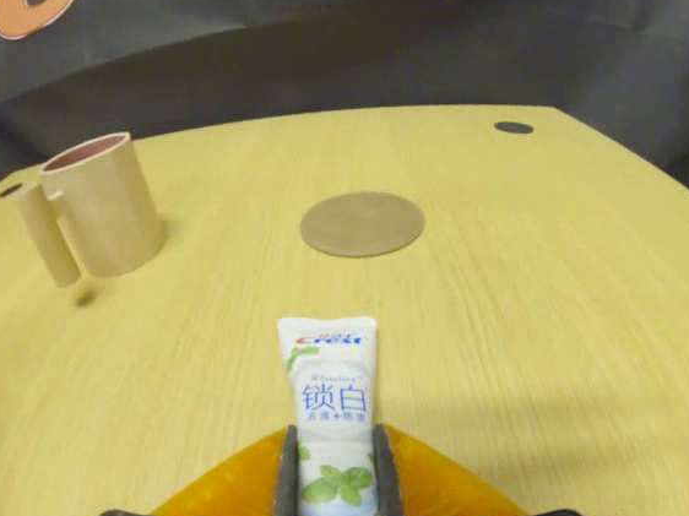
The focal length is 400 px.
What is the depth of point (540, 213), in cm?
28.4
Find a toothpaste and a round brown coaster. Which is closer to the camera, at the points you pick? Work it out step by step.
Toothpaste: pixel (326, 346), depth ≈ 17.5 cm
Round brown coaster: pixel (365, 223), depth ≈ 29.2 cm
Comparison: 17.5 < 29.2
Answer: toothpaste
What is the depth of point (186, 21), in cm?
49.3
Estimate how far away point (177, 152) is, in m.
0.510
